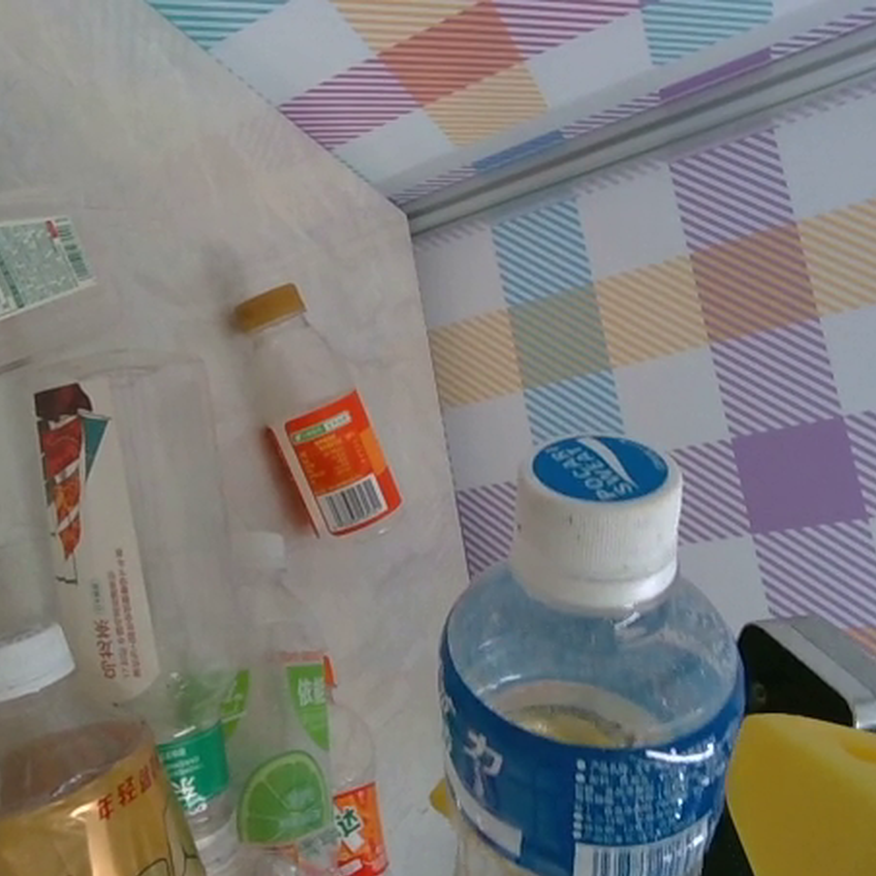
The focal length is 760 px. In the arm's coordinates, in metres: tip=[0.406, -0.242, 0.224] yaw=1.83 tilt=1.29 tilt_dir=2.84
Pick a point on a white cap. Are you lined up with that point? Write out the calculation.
White cap: at (595, 520)
Spot straight below the gripper: left of the picture
Error right in the picture: about 0.052 m
Error up in the picture: about 0.046 m
Picture right, in the arm's axes = (cos(yaw), sin(yaw)) = (cos(1.83), sin(1.83)) = (-0.256, 0.967)
Picture up, in the arm's axes = (-sin(yaw), cos(yaw)) = (-0.967, -0.256)
Move = error right * picture right + error up * picture up = 0.052 * (-0.256, 0.967) + 0.046 * (-0.967, -0.256) = (-0.058, 0.039) m
Goal = tip + move = (0.406, -0.242) + (-0.058, 0.039) = (0.348, -0.203) m
Length of the move = sqrt((-0.058)^2 + 0.039^2) = 0.070 m
Lined up (within 0.02 m)? 0.070 >= 0.02, so no
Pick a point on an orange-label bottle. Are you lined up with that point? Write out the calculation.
Orange-label bottle: at (330, 442)
Spot straight below the gripper: left of the picture
Error right in the picture: about 0.244 m
Error up in the picture: about 0.211 m
Picture right, in the arm's axes = (cos(yaw), sin(yaw)) = (cos(1.83), sin(1.83)) = (-0.256, 0.967)
Picture up, in the arm's axes = (-sin(yaw), cos(yaw)) = (-0.967, -0.256)
Move = error right * picture right + error up * picture up = 0.244 * (-0.256, 0.967) + 0.211 * (-0.967, -0.256) = (-0.267, 0.182) m
Goal = tip + move = (0.406, -0.242) + (-0.267, 0.182) = (0.139, -0.060) m
Length of the move = sqrt((-0.267)^2 + 0.182^2) = 0.323 m
Lined up (within 0.02 m)? 0.323 >= 0.02, so no
